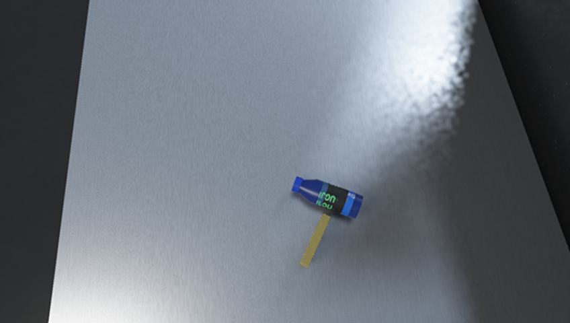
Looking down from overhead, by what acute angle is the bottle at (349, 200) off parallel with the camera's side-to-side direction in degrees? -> 21
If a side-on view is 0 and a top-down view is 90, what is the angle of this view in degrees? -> 70
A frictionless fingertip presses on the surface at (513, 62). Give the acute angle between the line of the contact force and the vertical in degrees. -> 90
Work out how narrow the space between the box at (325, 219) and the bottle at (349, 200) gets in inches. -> 0.7
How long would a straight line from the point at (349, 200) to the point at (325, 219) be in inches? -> 2.3
